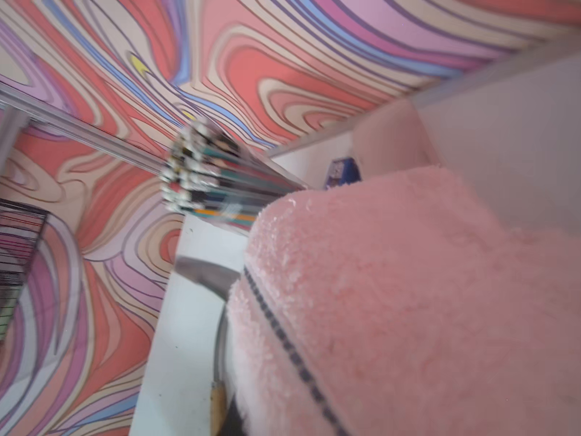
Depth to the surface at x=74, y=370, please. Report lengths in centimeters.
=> About 53.0cm
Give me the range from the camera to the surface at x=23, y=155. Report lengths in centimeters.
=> About 48.4cm
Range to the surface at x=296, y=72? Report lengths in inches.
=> About 12.7in
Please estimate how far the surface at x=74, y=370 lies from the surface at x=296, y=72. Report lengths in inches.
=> About 29.2in
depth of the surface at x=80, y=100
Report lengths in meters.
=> About 0.469m
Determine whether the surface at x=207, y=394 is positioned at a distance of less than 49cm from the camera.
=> Yes
